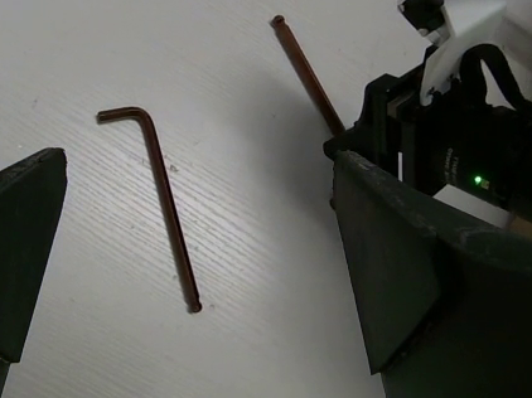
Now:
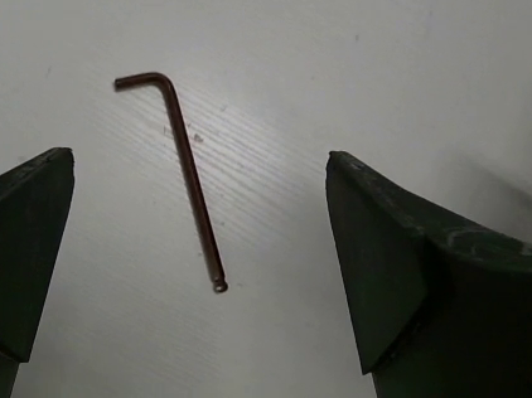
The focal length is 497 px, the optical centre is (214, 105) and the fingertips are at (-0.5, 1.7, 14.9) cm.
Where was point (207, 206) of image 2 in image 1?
[182, 231]
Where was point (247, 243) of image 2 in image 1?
[219, 267]
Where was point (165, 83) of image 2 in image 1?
[144, 117]
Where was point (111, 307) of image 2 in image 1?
[91, 326]
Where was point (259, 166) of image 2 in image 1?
[229, 196]
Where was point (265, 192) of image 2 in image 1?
[235, 219]
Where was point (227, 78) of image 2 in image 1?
[199, 116]
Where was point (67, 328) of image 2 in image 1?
[47, 345]
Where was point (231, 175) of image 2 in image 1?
[203, 203]
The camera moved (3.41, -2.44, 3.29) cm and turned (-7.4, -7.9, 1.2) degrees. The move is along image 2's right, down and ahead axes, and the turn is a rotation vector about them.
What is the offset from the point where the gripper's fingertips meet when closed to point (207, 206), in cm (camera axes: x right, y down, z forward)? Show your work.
Match in image 1: (182, 231)
Lens distortion: small
With the camera's turn undone = (182, 231) rotated by (7.4, 7.9, -1.2) degrees = (253, 164)
Shift in x = 253 - 207 = 46 px
Pixels from centre = 253 - 214 = 39 px
Depth = (focal length * move right - pixels from centre * move ahead) / shift = (497 * 3.41 - 39 * 3.29) / 46 = (1694.77 - 128.31) / 46 = 1566.46 / 46 = 34.1 cm
Right of the camera = (x - centre x) * depth / focal length = (207 - 214) * 34.1 / 497 = -0.5 cm
Down from the camera = (y - centre y) * depth / focal length = (206 - 105) * 34.1 / 497 = 6.9 cm
From the fingertips = (right, down, depth) - fingertips = (-0.5, 6.9, 34.1) - (-0.5, 1.7, 14.9) = (0.0, 5.2, 19.2) cm
Is that point where the fingertips would close? no
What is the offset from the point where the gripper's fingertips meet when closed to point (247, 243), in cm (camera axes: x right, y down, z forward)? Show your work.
Match in image 1: (219, 267)
Lens distortion: small
With the camera's turn undone = (219, 267) rotated by (7.4, 7.9, -1.2) degrees = (290, 199)
Shift in y = 199 - 243 = -44 px
Pixels from centre = 199 - 105 = 94 px
Depth = (focal length * move down - pixels from centre * move ahead) / shift = (497 * (-2.44) - 94 * 3.29) / (-44) = (-1212.68 - 309.26) / (-44) = -1521.94 / (-44) = 34.6 cm
Right of the camera = (x - centre x) * depth / focal length = (247 - 214) * 34.6 / 497 = 2.3 cm
Down from the camera = (y - centre y) * depth / focal length = (243 - 105) * 34.6 / 497 = 9.6 cm
From the fingertips = (right, down, depth) - fingertips = (2.3, 9.6, 34.6) - (-0.5, 1.7, 14.9) = (2.8, 7.9, 19.7) cm
Is that point where the fingertips would close? no
